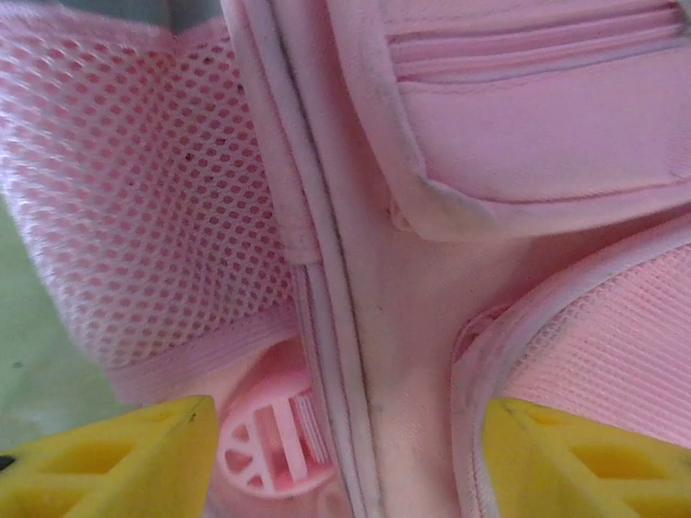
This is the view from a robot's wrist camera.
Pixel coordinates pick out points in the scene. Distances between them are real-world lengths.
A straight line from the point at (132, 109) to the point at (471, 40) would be 3 inches long.
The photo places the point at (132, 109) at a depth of 3 inches.
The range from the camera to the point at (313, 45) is 3 inches.
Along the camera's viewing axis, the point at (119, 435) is 3 inches out.
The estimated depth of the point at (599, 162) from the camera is 4 inches.
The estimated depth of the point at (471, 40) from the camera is 3 inches.
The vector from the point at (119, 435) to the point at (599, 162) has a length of 4 inches.
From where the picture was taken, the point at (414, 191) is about 3 inches away.
